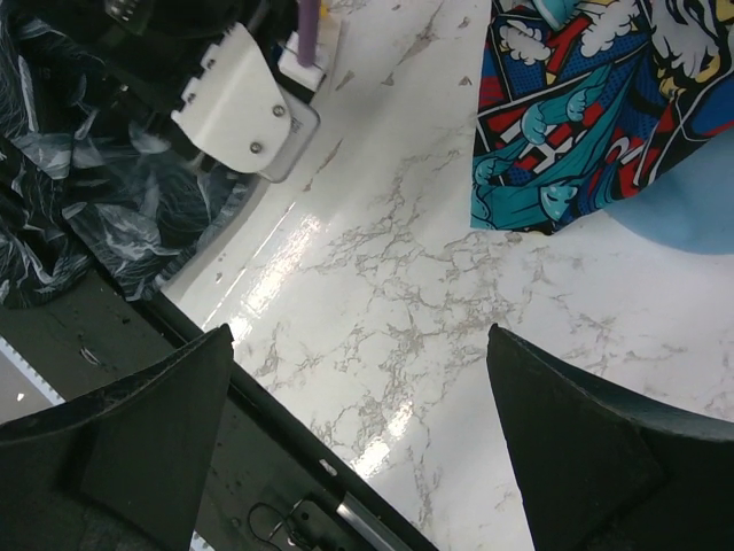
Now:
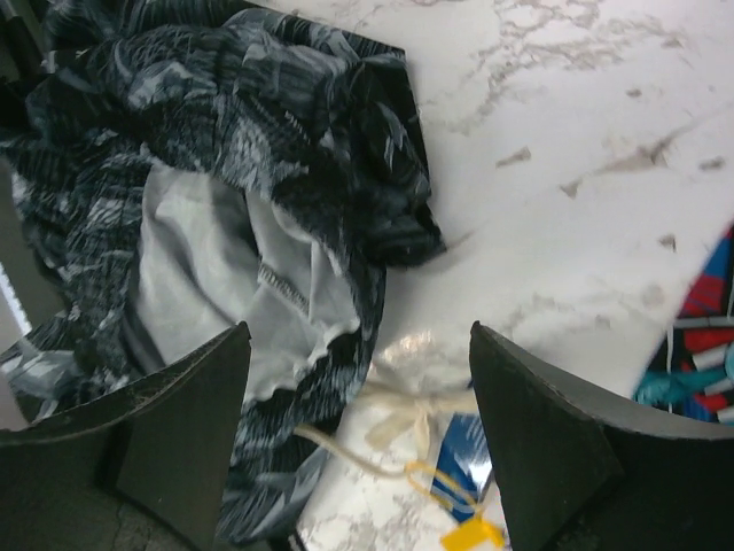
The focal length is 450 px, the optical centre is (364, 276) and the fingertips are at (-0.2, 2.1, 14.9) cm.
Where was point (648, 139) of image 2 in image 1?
[419, 28]
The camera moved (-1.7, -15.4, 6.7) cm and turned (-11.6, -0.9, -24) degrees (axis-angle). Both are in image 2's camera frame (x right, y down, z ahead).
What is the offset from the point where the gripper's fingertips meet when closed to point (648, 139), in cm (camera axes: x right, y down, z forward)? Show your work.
Same point in image 1: (419, 28)
Lens distortion: small
Without the rotation = (419, 28) rotated by (11.6, 0.9, 24) degrees = (565, -51)
Shift in y = -51 - 139 = -190 px
Pixels from centre = -51 - 276 = -327 px
Depth = (focal length * move down - pixels from centre * move ahead) / shift = (450 * (-15.4) - (-327) * 6.7) / (-190) = (-6930 - (-2190.9)) / (-190) = -4739.1 / (-190) = 24.9 cm
Right of the camera: about 15.9 cm
Down from the camera: about -7.7 cm
From the fingertips = (right, down, depth) - fingertips = (15.9, -7.7, 24.9) - (-0.2, 2.1, 14.9) = (16.1, -9.8, 10.0) cm
Between the fingers? no
